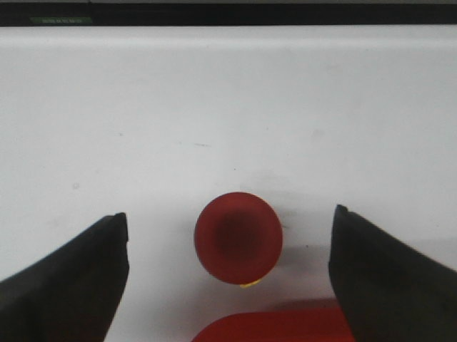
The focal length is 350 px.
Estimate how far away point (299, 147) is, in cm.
23.2
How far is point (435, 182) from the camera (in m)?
0.23
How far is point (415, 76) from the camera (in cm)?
25.2
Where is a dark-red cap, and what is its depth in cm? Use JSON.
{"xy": [238, 237], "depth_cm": 14.4}
